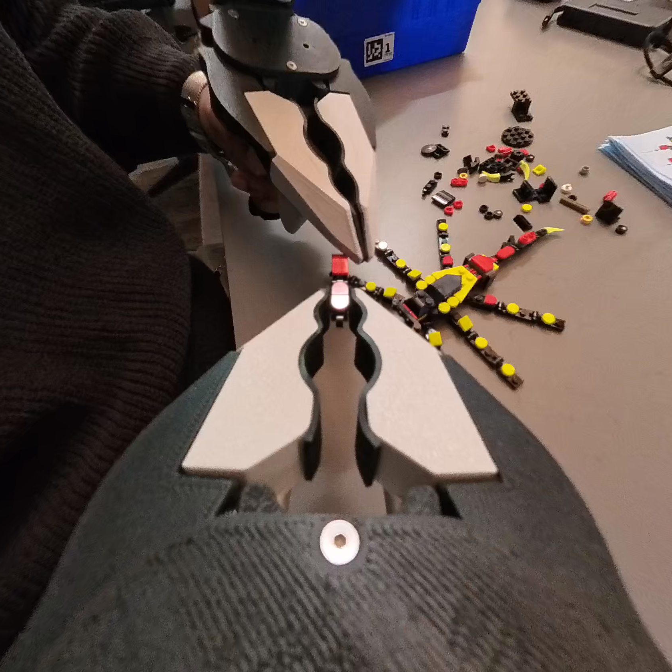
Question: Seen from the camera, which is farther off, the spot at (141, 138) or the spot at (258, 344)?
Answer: spot at (141, 138)

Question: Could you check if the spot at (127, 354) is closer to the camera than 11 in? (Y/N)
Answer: Y

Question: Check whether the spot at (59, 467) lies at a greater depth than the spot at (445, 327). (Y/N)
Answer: N

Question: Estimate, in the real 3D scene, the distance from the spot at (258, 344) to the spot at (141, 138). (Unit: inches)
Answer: 11.5

